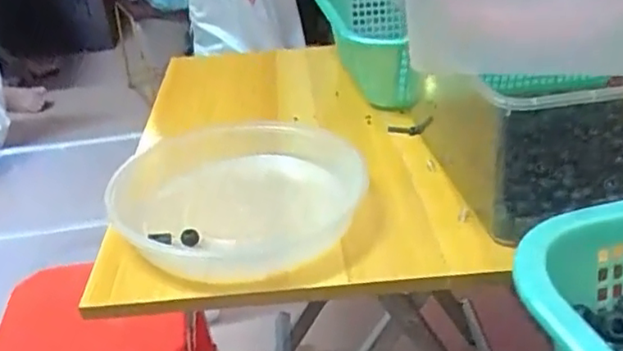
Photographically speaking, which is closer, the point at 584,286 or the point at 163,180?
the point at 584,286

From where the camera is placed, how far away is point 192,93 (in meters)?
1.06

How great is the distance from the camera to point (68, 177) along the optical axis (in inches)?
52.94

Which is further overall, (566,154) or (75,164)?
(75,164)

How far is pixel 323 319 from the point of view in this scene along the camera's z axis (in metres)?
1.08

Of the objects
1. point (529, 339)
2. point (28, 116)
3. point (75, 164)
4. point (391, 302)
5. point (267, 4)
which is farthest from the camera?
point (28, 116)

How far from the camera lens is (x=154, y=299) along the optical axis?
51.0cm

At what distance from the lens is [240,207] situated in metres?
0.63

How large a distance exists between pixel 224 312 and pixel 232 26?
3.422ft

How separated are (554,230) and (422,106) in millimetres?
479

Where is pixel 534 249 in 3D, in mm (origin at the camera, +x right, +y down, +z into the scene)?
(114, 38, 328)

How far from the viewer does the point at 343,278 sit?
20.31 inches

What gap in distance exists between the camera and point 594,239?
0.35 m

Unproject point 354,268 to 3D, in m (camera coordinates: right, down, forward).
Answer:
(0.035, 0.076, 0.519)

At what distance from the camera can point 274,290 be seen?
1.673ft

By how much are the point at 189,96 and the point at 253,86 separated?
133 millimetres

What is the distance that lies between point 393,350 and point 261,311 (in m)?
0.42

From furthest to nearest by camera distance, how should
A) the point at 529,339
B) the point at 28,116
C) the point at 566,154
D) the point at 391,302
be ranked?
the point at 28,116, the point at 529,339, the point at 391,302, the point at 566,154

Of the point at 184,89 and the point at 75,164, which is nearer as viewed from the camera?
the point at 184,89

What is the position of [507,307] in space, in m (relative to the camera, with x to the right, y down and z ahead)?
(0.305, 0.206, 0.995)

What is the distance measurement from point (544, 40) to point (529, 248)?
2.423 feet

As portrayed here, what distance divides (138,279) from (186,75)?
1.955 ft

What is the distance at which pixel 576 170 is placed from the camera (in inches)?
25.31
